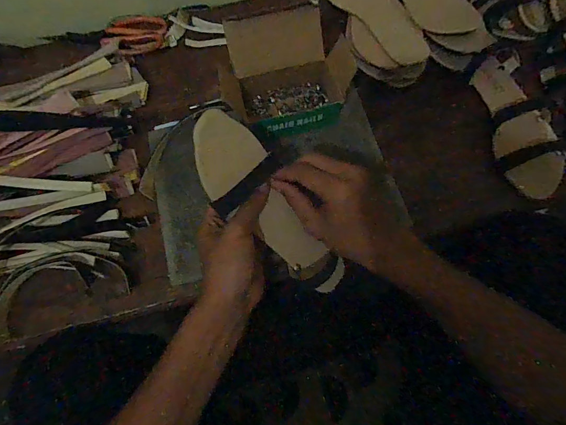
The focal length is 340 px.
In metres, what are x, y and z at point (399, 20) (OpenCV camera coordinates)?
(0.165, -0.273, 0.487)

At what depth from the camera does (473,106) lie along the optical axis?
48.1 centimetres

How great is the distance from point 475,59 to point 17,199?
2.058 feet

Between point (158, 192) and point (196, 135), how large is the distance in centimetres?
13.8

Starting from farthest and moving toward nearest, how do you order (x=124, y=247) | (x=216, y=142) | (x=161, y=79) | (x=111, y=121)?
(x=161, y=79) > (x=111, y=121) > (x=124, y=247) > (x=216, y=142)

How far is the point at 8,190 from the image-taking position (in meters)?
0.40

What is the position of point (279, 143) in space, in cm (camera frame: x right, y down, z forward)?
(-0.5, -8.8, 43.0)

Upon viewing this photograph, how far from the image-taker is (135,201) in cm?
42.6

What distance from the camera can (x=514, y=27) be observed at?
0.48 meters

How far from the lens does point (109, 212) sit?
0.42 meters

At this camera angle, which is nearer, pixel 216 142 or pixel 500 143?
pixel 216 142

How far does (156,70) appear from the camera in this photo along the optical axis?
50.0cm

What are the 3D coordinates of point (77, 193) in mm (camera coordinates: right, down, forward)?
(-256, -24, 413)

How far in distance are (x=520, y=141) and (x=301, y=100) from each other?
0.939ft

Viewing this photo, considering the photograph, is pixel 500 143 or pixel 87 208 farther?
pixel 500 143

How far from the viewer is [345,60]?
47.5cm

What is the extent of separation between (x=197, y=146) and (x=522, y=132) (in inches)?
16.28

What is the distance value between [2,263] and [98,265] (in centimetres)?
12.4

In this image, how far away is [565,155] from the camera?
444 millimetres

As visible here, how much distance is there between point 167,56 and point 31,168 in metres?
0.25

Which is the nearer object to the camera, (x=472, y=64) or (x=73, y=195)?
(x=73, y=195)

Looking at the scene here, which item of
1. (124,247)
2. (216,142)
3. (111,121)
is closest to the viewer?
(216,142)

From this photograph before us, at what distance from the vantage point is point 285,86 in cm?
47.8
